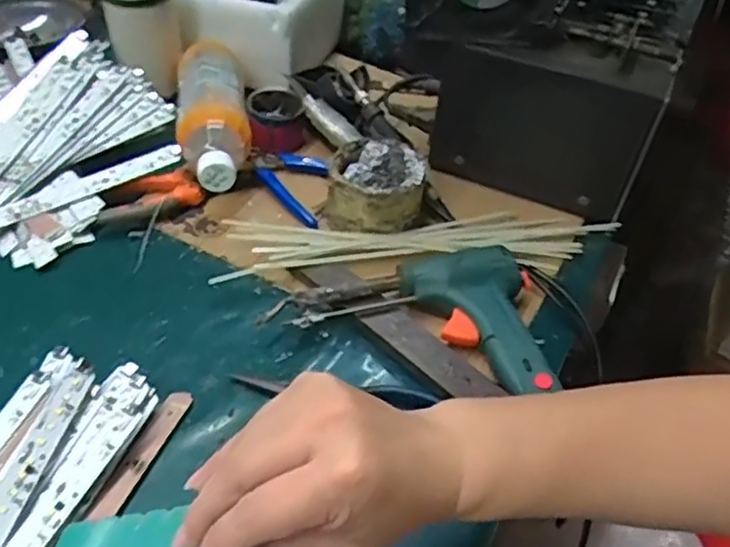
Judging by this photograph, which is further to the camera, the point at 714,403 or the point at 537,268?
the point at 537,268

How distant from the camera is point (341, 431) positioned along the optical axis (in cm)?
26.8

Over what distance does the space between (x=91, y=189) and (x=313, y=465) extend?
408mm

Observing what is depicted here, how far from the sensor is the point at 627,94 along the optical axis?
20.56 inches

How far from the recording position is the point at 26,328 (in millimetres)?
497

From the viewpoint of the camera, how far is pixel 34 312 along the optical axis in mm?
507

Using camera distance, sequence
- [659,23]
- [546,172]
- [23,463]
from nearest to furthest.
[23,463], [546,172], [659,23]

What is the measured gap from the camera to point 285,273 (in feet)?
1.792

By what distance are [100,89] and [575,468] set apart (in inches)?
20.43

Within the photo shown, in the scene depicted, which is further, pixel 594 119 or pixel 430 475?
pixel 594 119

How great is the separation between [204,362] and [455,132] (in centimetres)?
31.3

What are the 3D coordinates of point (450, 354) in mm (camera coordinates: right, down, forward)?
(62, 58, 486)

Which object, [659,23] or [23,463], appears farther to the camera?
[659,23]

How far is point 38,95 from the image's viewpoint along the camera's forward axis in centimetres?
59.6

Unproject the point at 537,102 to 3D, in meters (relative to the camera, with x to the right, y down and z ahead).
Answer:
(0.147, -0.146, 0.572)

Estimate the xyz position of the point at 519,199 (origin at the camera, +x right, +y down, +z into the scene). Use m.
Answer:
(0.146, -0.071, 0.638)

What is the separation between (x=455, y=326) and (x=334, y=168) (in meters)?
0.171

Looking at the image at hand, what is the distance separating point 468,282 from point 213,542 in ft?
0.931

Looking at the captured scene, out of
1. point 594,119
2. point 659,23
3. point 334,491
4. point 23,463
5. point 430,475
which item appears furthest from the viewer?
point 659,23

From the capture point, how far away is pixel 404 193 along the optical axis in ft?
1.791

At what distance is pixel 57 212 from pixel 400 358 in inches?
12.35

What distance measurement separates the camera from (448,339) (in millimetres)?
493

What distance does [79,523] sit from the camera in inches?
14.98
